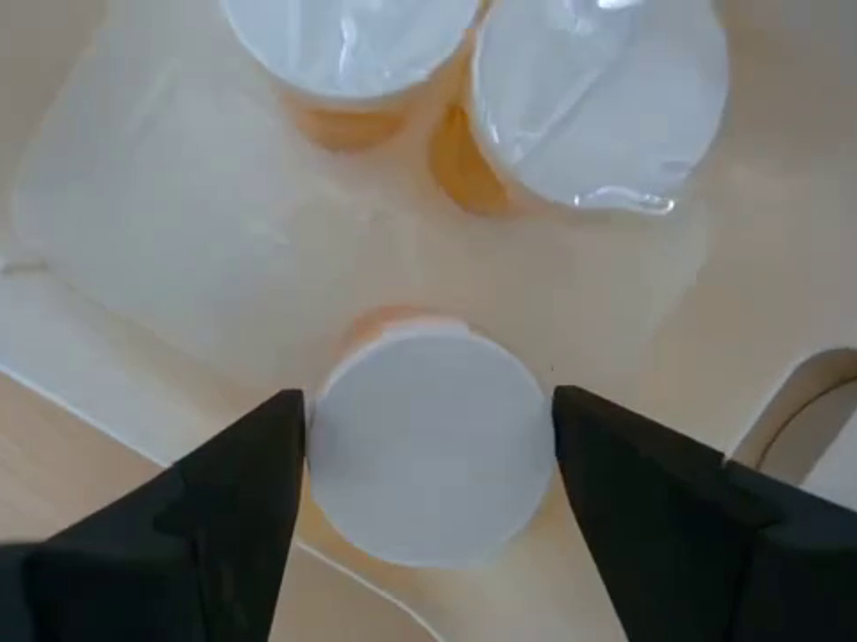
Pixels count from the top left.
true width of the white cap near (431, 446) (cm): 4.5
